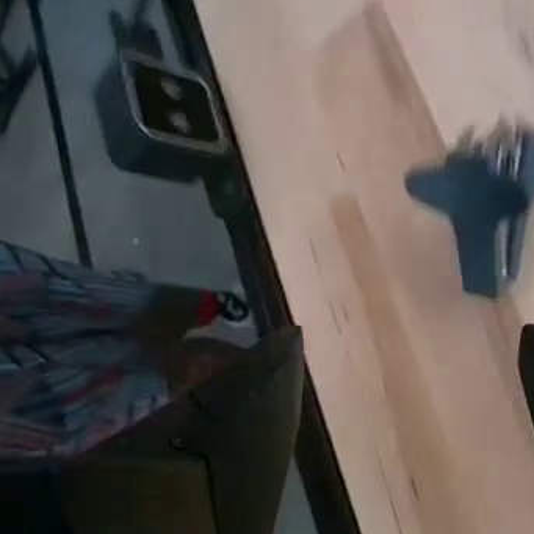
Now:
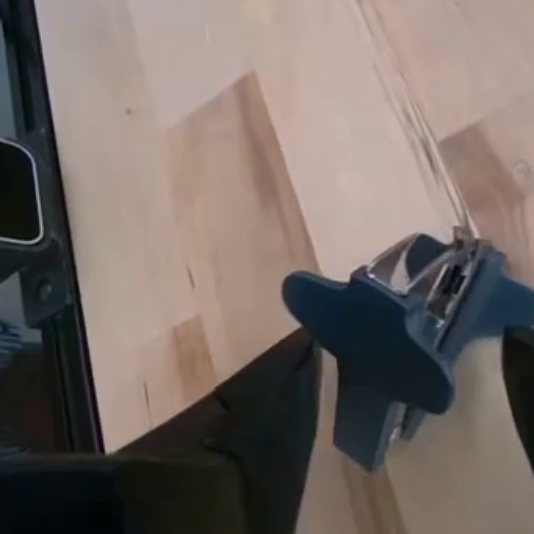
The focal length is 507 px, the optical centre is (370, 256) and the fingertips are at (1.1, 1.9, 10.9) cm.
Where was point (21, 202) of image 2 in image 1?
[205, 118]
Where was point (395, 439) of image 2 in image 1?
[505, 275]
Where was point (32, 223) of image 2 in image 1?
[213, 131]
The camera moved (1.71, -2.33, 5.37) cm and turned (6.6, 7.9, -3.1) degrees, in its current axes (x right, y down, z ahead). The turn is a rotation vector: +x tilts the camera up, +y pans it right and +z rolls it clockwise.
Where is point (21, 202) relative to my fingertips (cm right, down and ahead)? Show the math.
Match in image 1: (205, 118)
Lens distortion: small
With the camera's turn undone = (205, 118) rotated by (-6.6, -7.9, 3.1) degrees = (136, 163)
Parallax in x = 136 - 21 = 115 px
Pixels from centre = 136 - 370 = -234 px
Depth = (focal length * move right - pixels from centre * move ahead) / parallax = (507 * 1.71 - (-234) * 5.37) / 115 = (866.97 - (-1256.58)) / 115 = 2123.55 / 115 = 18.5 cm
Right of the camera: about -12.9 cm
Down from the camera: about -2.0 cm
From the fingertips = (right, down, depth) - fingertips = (-12.9, -2.0, 18.5) - (1.1, 1.9, 10.9) = (-14.0, -3.9, 7.6) cm
Is that point where the fingertips would close? no
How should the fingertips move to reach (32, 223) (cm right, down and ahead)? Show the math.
Match in image 1: (213, 131)
Lens distortion: small
With the camera's turn undone = (213, 131) rotated by (-6.6, -7.9, 3.1) degrees = (143, 176)
Parallax in x = 143 - 32 = 111 px
Pixels from centre = 143 - 370 = -227 px
Depth = (focal length * move right - pixels from centre * move ahead) / parallax = (507 * 1.71 - (-227) * 5.37) / 111 = (866.97 - (-1218.99)) / 111 = 2085.96 / 111 = 18.8 cm
Right of the camera: about -12.7 cm
Down from the camera: about -1.3 cm
From the fingertips = (right, down, depth) - fingertips = (-12.7, -1.3, 18.8) - (1.1, 1.9, 10.9) = (-13.8, -3.2, 7.9) cm
Is that point where the fingertips would close? no
